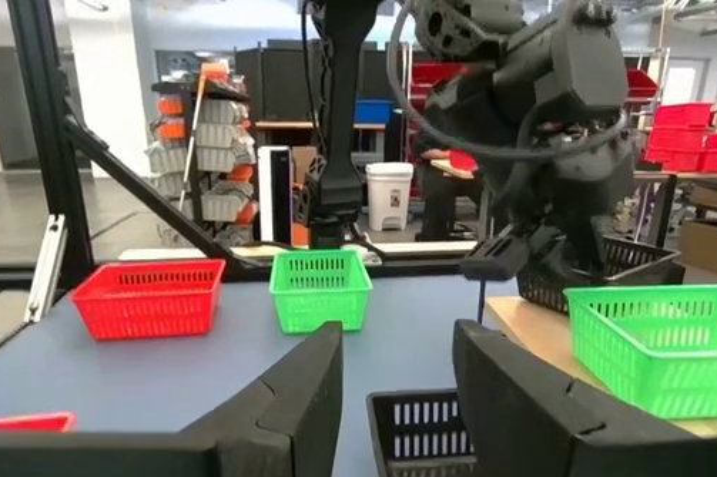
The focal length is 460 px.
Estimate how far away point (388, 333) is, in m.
0.51
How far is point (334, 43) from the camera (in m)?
0.56
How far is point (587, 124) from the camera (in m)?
0.32
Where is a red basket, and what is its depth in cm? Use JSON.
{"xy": [146, 299], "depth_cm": 47.4}
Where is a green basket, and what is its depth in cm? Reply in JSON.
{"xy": [337, 296], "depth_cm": 49.6}
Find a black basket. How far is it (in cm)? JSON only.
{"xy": [542, 285], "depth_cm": 44.6}
